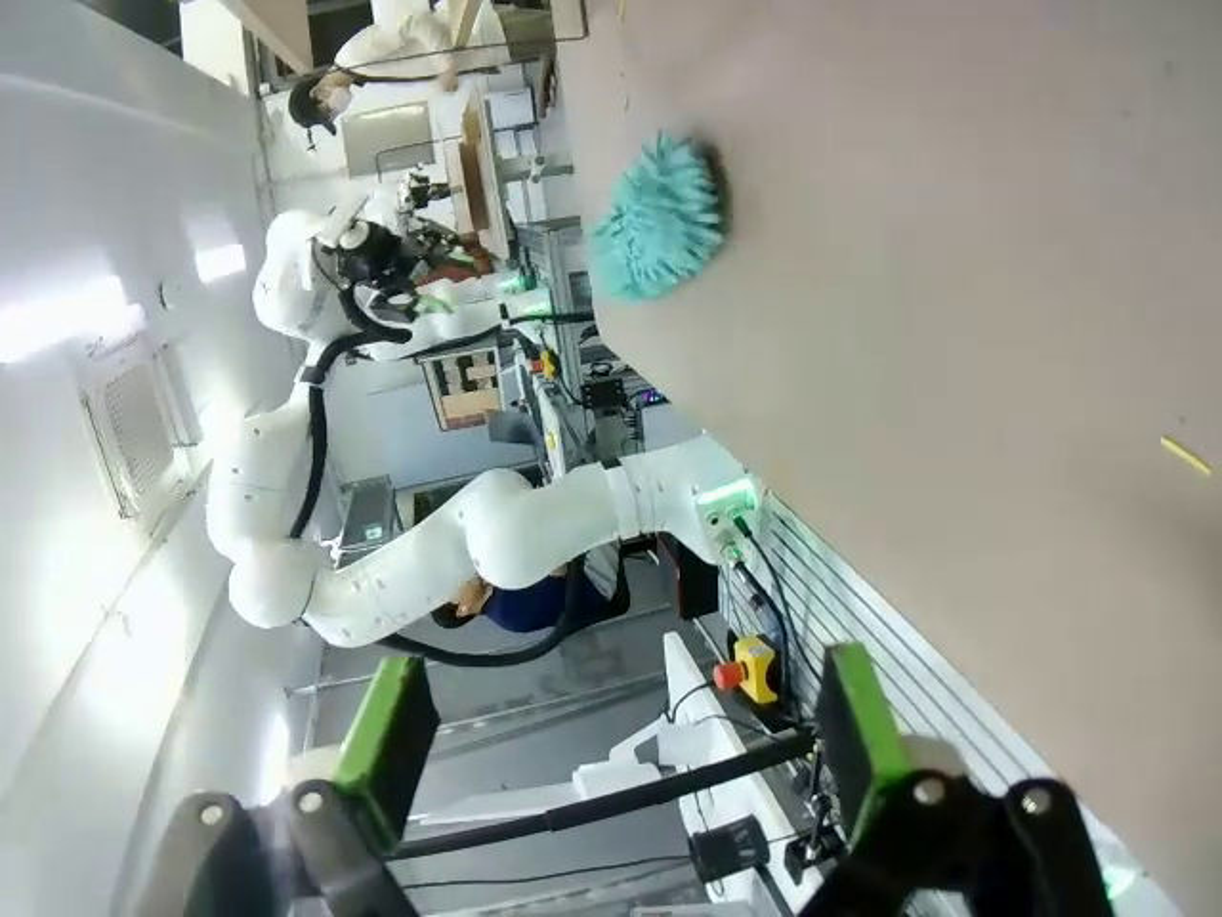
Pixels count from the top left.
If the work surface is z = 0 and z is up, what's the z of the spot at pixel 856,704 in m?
About 0.169 m

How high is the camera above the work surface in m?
About 0.220 m

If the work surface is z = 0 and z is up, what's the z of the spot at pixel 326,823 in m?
About 0.253 m

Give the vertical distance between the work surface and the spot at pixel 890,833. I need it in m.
About 0.179 m

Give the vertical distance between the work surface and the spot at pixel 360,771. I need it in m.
About 0.250 m

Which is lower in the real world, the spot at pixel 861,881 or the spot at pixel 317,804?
The spot at pixel 861,881

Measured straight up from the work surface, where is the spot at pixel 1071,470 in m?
About 0.000 m

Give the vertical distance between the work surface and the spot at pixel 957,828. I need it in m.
About 0.170 m

